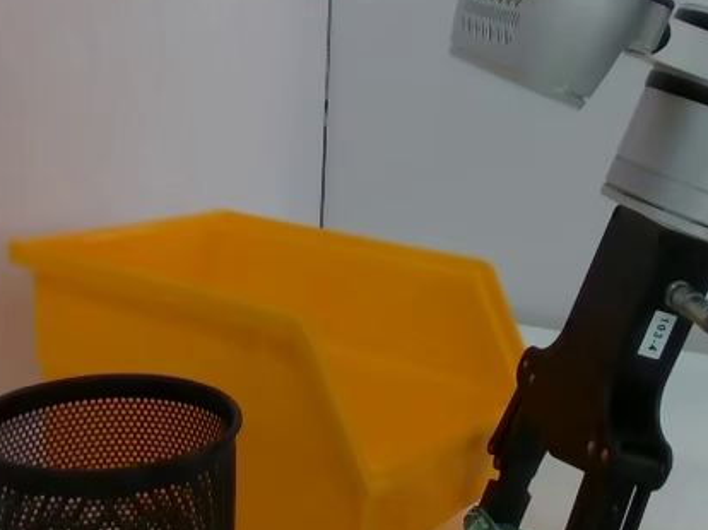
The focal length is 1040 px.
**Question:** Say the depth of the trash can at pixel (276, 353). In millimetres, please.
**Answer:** 402

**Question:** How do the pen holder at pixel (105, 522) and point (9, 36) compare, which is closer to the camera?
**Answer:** pen holder at pixel (105, 522)

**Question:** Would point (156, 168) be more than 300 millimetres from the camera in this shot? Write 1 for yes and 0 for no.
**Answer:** 1

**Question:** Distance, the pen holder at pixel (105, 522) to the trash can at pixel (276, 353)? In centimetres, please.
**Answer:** 11.8

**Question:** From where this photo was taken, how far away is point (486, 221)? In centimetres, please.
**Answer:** 83.8

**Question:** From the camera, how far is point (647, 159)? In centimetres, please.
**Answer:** 33.6

